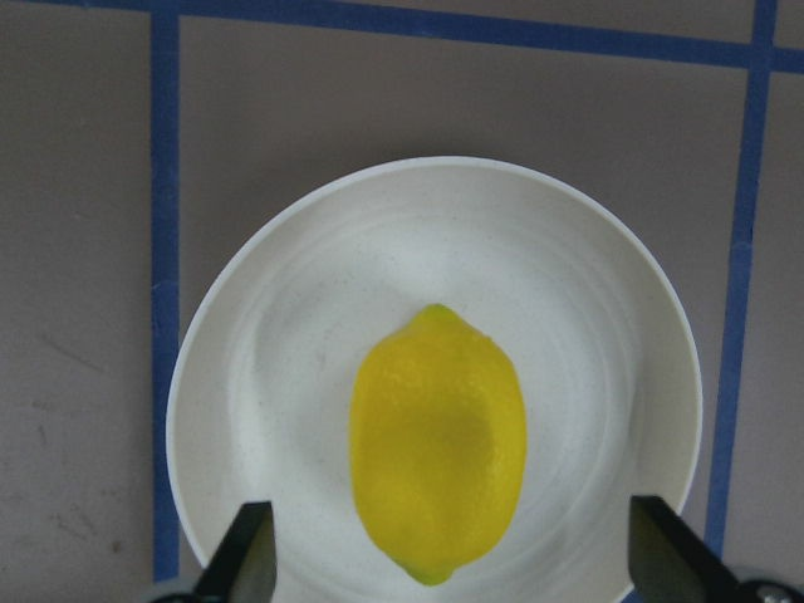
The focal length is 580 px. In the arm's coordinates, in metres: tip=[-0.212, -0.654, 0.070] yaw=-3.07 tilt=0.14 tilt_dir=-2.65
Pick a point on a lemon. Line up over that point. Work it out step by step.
Lemon: pixel (436, 415)
Spot straight below the gripper: (435, 487)
Error right in the picture ≈ 0.001 m
Error up in the picture ≈ 0.022 m
Picture right, in the arm's axes = (cos(yaw), sin(yaw)) = (cos(-3.07), sin(-3.07)) = (-0.997, -0.072)
Picture up, in the arm's axes = (-sin(yaw), cos(yaw)) = (0.072, -0.997)
Move = error right × picture right + error up × picture up = 0.001 × (-0.997, -0.072) + 0.022 × (0.072, -0.997) = (0.001, -0.022) m
Goal = tip + move = (-0.212, -0.654) + (0.001, -0.022) = (-0.211, -0.676) m
Distance to move = √(0.001² + (-0.022)²) = 0.022 m
Lined up already (within 0.02 m)? 0.022 ≥ 0.02, so no
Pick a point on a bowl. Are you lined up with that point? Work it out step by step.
Bowl: pixel (493, 239)
Spot straight below the gripper: (435, 487)
Error right in the picture ≈ 0.033 m
Error up in the picture ≈ 0.078 m
Picture right, in the arm's axes = (cos(yaw), sin(yaw)) = (cos(-3.07), sin(-3.07)) = (-0.997, -0.072)
Picture up, in the arm's axes = (-sin(yaw), cos(yaw)) = (0.072, -0.997)
Move = error right × picture right + error up × picture up = 0.033 × (-0.997, -0.072) + 0.078 × (0.072, -0.997) = (-0.027, -0.080) m
Goal = tip + move = (-0.212, -0.654) + (-0.027, -0.080) = (-0.239, -0.734) m
Distance to move = √((-0.027)² + (-0.080)²) = 0.084 m
Lined up (within 0.02 m)? 0.084 ≥ 0.02, so no
